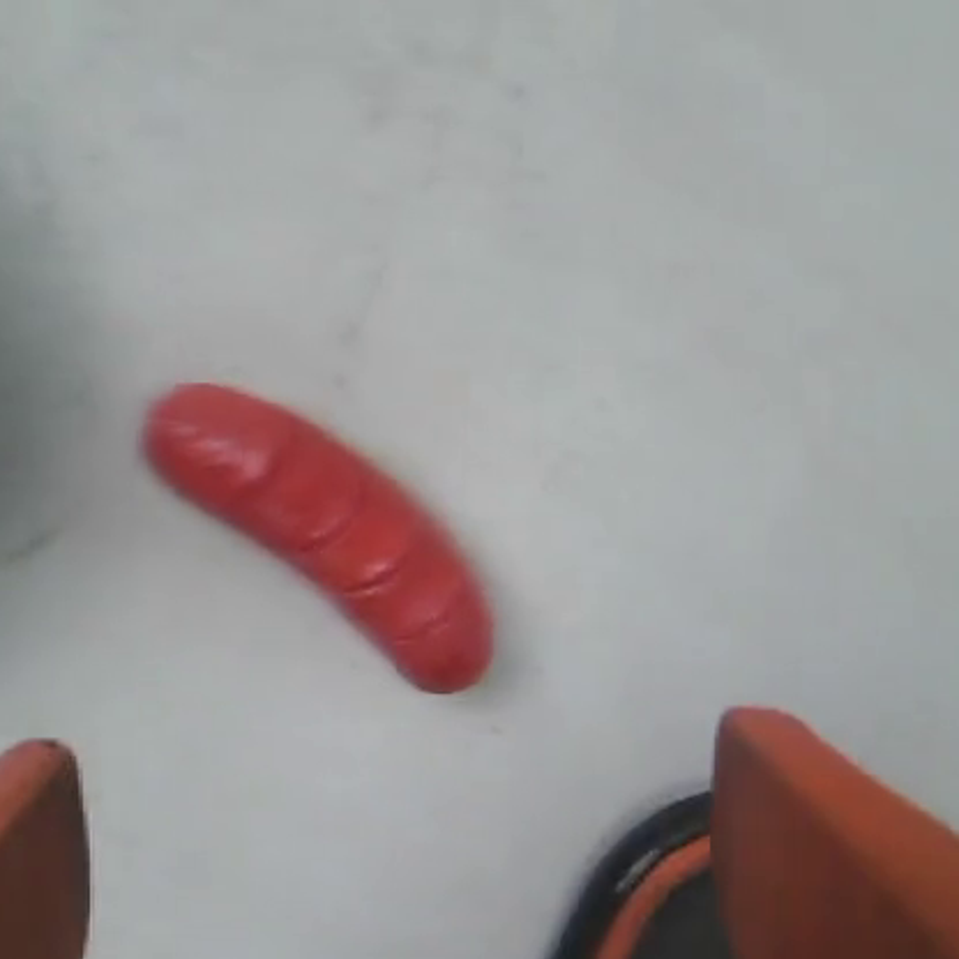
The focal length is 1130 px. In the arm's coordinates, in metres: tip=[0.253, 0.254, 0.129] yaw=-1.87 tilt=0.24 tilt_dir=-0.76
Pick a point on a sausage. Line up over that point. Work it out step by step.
Sausage: at (240, 455)
Spot straight below the gripper: (331, 584)
Gap right in the picture ≈ -0.019 m
Gap up in the picture ≈ 0.027 m
Picture right, in the arm's axes = (cos(yaw), sin(yaw)) = (cos(-1.87), sin(-1.87)) = (-0.295, -0.956)
Picture up, in the arm's axes = (-sin(yaw), cos(yaw)) = (0.956, -0.295)
Move = gap right × picture right + gap up × picture up = -0.019 × (-0.295, -0.956) + 0.027 × (0.956, -0.295) = (0.031, 0.010) m
New position = tip + move = (0.253, 0.254) + (0.031, 0.010) = (0.284, 0.264) m
Length of the move = √(0.031² + 0.010²) = 0.033 m
Lined up before moving (within 0.02 m)? 0.033 ≥ 0.02, so no
